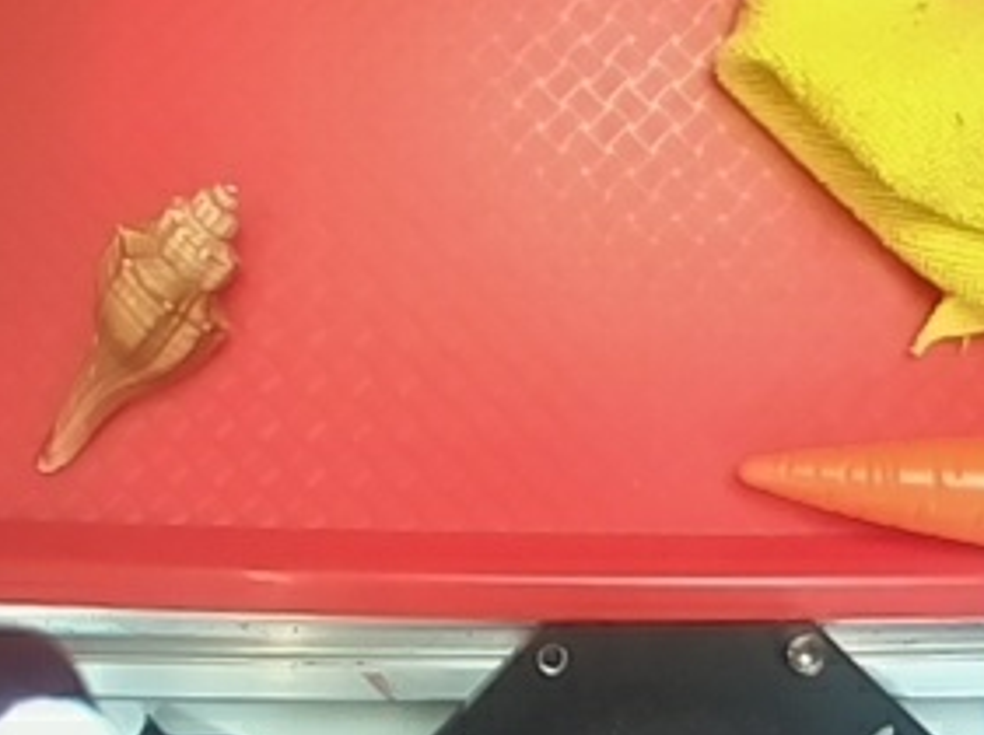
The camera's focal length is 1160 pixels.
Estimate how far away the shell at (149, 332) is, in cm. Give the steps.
Real size ≈ 2.8 cm
Edges: (95, 315), (205, 351)
Apparent size = √((205 - 95)² + (351 - 315)²) = 116 px
Depth = focal length · real size / apparent size = 1160 · 2.8 / 116 = 28.0 cm
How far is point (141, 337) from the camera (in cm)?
28.4
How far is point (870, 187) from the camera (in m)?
0.308
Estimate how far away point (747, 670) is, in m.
0.287
